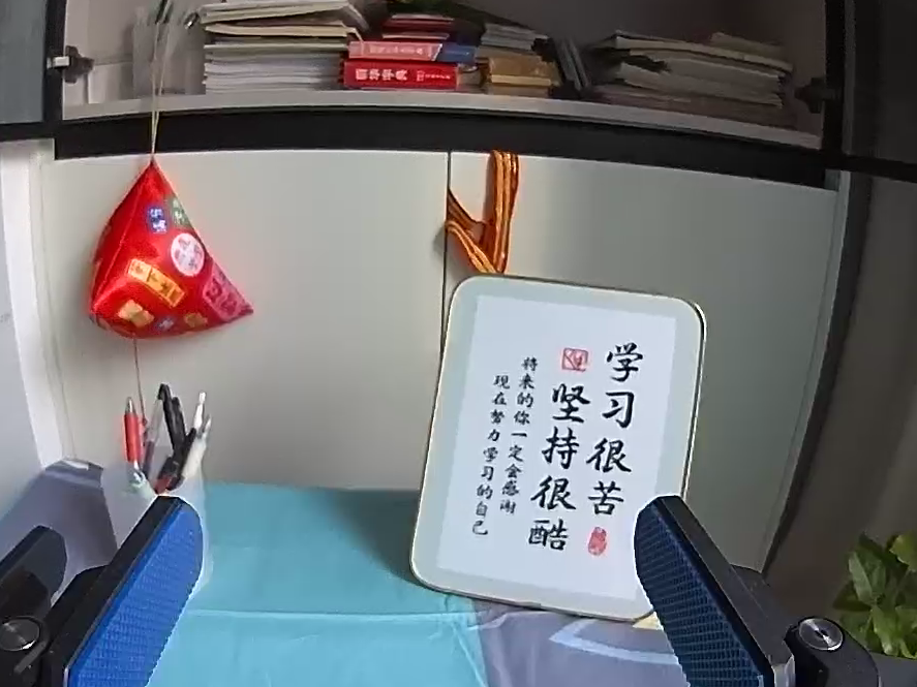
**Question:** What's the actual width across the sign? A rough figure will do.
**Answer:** Approximately 19 cm.

